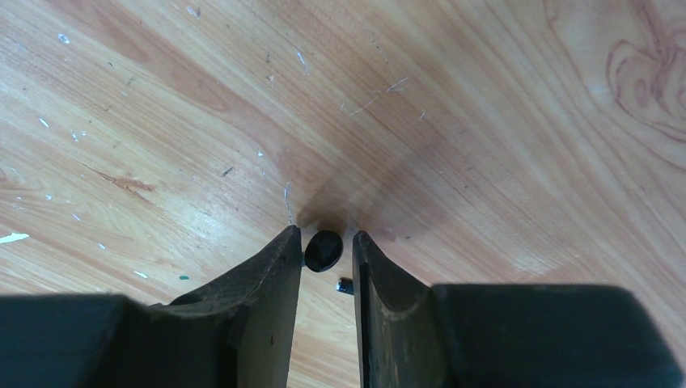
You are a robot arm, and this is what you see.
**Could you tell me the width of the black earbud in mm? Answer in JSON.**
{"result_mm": 20}

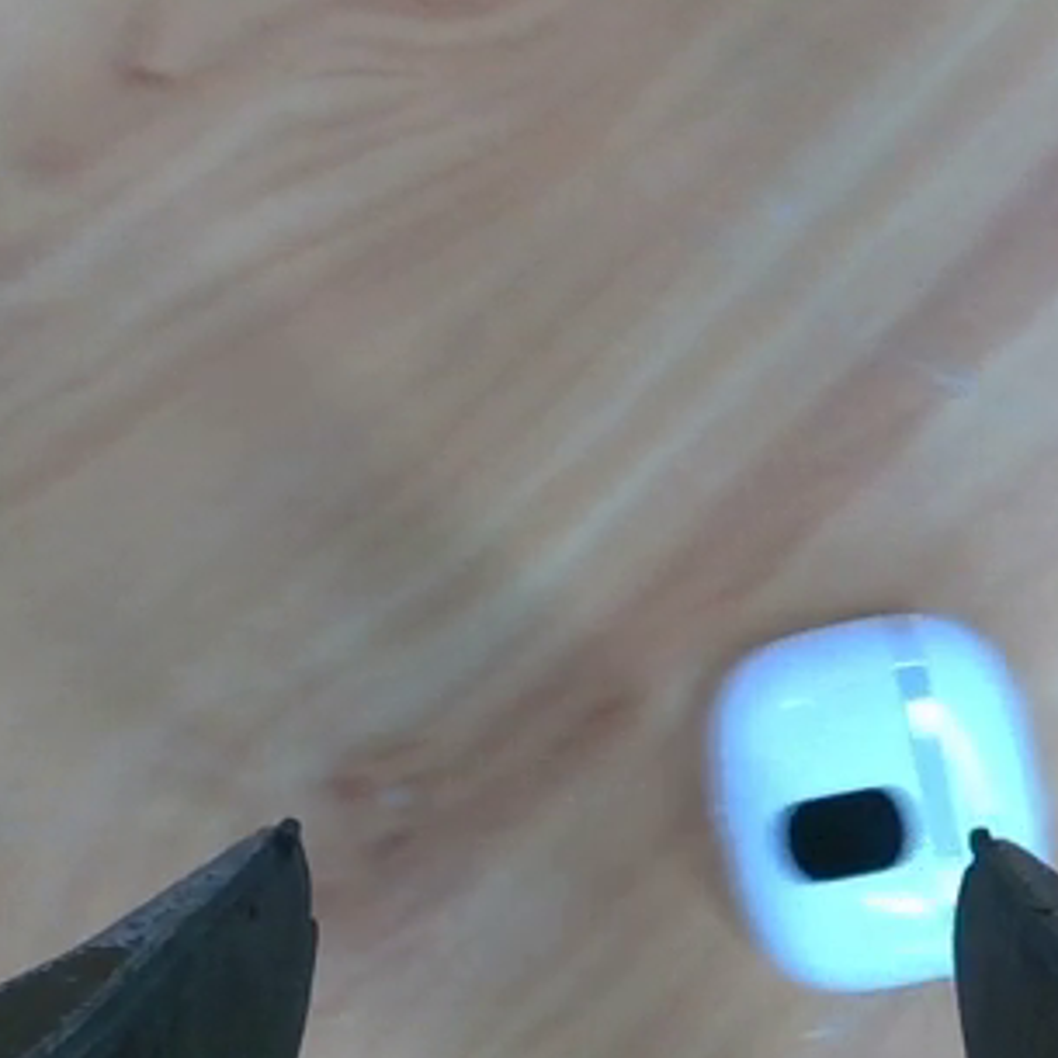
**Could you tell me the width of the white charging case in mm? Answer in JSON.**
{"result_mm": 45}

